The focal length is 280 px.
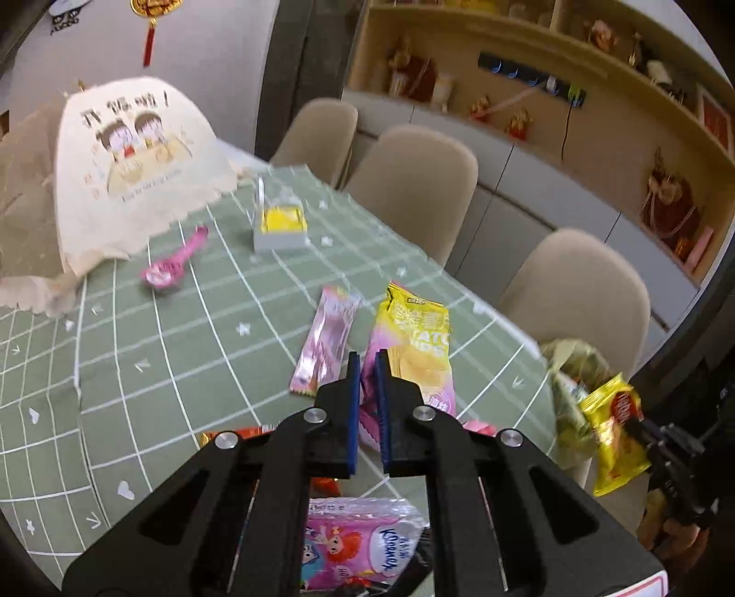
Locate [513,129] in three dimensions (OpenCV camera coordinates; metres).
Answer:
(0.598, -0.660, 0.881)

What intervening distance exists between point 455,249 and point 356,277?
83.0 centimetres

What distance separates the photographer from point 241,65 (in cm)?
126.4

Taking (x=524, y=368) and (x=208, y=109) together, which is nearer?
(x=524, y=368)

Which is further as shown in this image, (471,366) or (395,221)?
(395,221)

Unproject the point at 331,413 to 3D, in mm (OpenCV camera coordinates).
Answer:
(-10, 36, 78)

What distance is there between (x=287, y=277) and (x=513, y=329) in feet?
0.92

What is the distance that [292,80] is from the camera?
126.4cm

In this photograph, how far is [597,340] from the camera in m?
0.40

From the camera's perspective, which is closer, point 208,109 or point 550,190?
point 550,190

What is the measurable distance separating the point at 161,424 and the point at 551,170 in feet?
3.40

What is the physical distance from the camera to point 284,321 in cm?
25.1

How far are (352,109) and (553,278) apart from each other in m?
1.07

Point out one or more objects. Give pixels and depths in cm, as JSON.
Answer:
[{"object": "green grid cloth", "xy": [175, 368], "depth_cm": 18.5}]

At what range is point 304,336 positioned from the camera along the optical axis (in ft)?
0.80

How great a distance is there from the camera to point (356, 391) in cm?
8.8

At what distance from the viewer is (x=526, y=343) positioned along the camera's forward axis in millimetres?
304

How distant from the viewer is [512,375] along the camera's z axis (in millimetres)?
261
